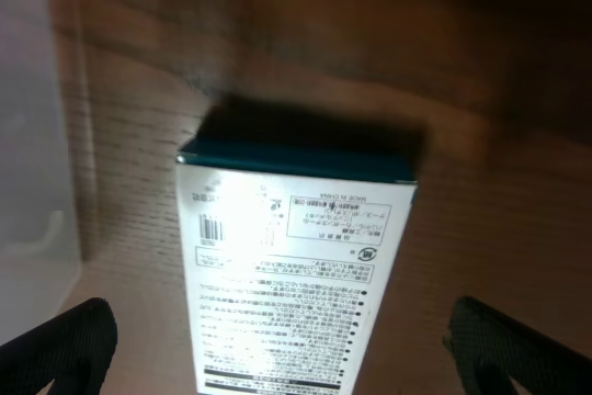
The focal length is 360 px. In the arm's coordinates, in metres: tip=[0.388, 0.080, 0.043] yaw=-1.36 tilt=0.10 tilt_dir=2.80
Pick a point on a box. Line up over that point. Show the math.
Box: pixel (294, 212)
Where the gripper would land: (280, 248)
Offset right in the image ≈ 0.004 m
Offset up in the image ≈ 0.015 m
Image right, in the arm's axes = (cos(yaw), sin(yaw)) = (cos(-1.36), sin(-1.36)) = (0.209, -0.978)
Image up, in the arm's axes = (-sin(yaw), cos(yaw)) = (0.978, 0.209)
Move = offset right * image right + offset up * image up = 0.004 * (0.209, -0.978) + 0.015 * (0.978, 0.209) = (0.016, -0.001) m
Target = tip + move = (0.388, 0.080) + (0.016, -0.001) = (0.404, 0.079) m
Length of the move = sqrt(0.016^2 + (-0.001)^2) = 0.016 m
Lined up already (within 0.02 m)? 0.016 < 0.02, so yes
